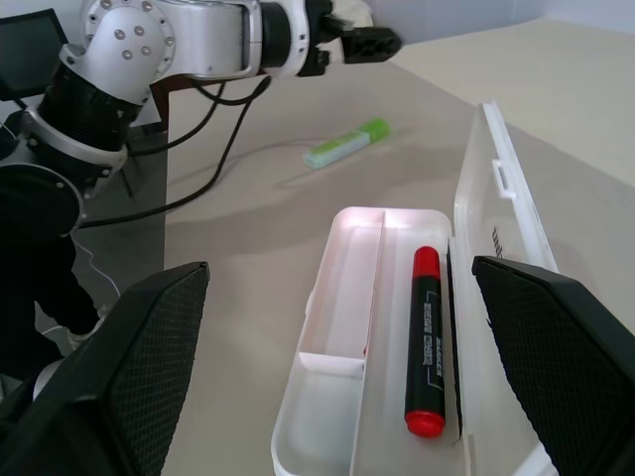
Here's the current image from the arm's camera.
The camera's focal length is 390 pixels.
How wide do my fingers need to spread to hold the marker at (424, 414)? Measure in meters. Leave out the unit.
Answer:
0.017
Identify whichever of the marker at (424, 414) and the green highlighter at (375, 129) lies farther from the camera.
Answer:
green highlighter
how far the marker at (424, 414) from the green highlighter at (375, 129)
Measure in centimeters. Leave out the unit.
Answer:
32.7
